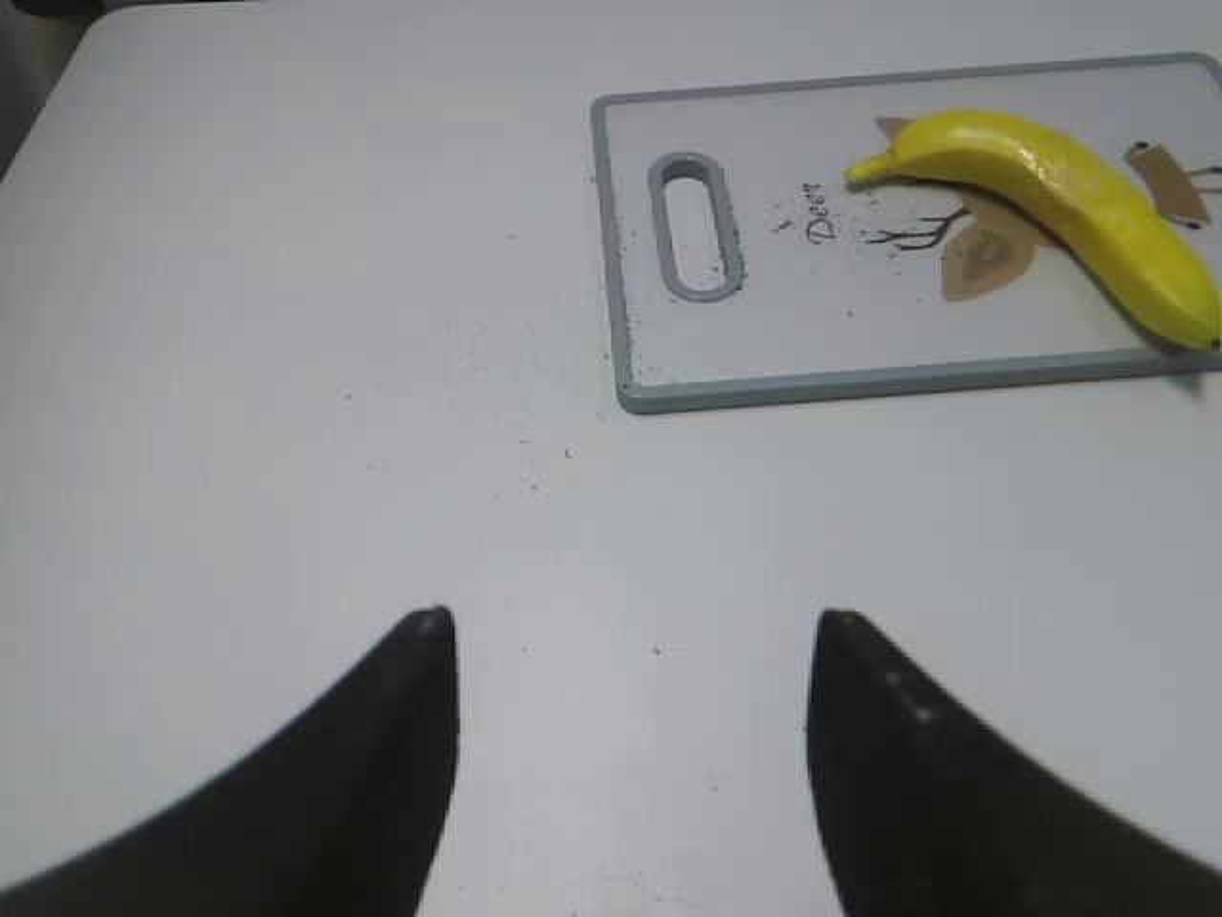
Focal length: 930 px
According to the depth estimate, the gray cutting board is 44.3 cm from the camera.
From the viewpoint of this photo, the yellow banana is 43.4 cm away.
